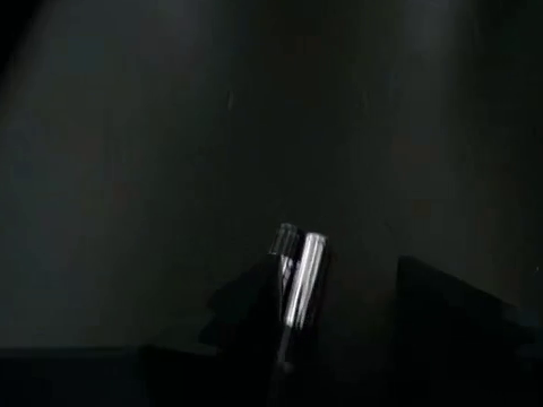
the surface at 531,48 z-depth:
14.4 cm
farther from camera (the surface at 333,54 vs the surface at 49,45):
the surface at 49,45
viewer distance to the surface at 39,337:
14.8 cm
the surface at 520,106 distance from viewpoint:
13.4 cm
